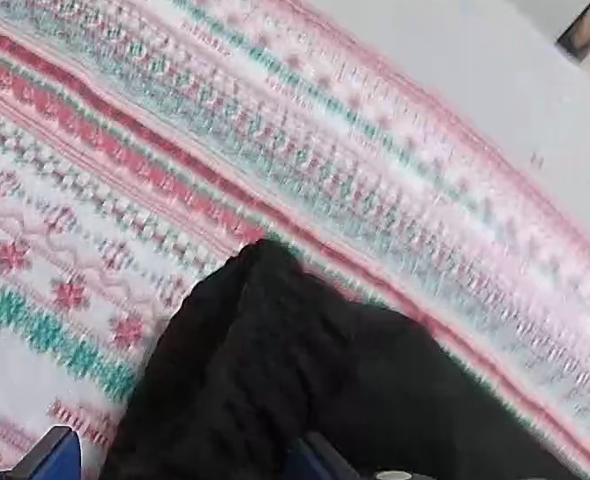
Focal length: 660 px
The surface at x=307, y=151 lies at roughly 44 cm from the camera.
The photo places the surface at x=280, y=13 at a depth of 55 cm.
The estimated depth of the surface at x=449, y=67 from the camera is 72 cm.
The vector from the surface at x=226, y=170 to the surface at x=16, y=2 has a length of 17 cm.
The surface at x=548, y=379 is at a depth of 45 cm.
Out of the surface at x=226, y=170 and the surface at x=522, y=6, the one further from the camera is the surface at x=522, y=6.
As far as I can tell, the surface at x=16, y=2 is 36 cm from the camera.
